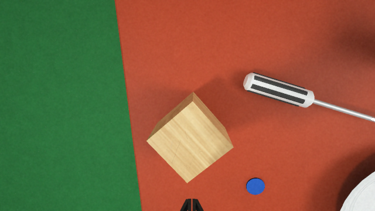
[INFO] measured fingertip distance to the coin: 121 mm
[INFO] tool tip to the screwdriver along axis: 66 mm
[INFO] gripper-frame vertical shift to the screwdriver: up by 68 mm
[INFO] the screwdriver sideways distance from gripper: right by 95 mm
